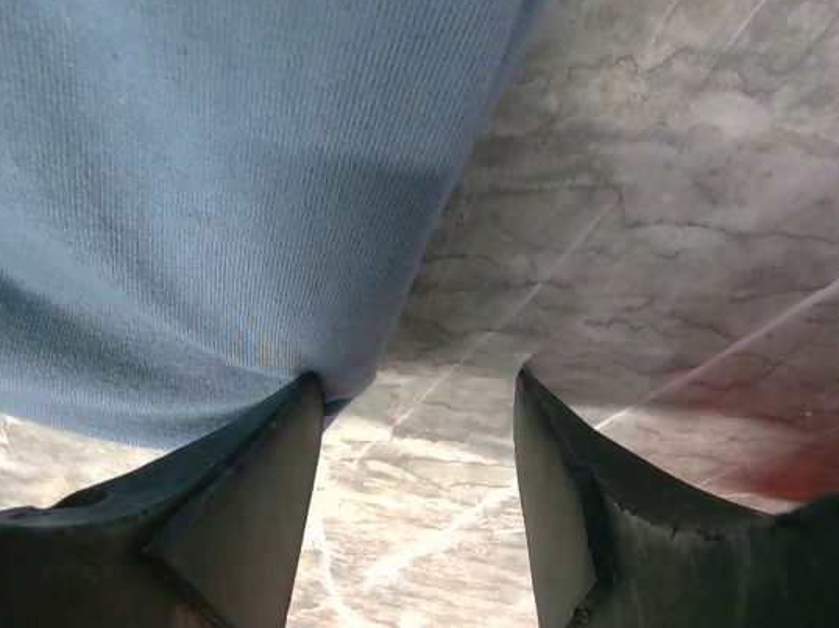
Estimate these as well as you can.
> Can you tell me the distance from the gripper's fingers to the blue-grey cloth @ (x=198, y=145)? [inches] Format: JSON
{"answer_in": 2.9}
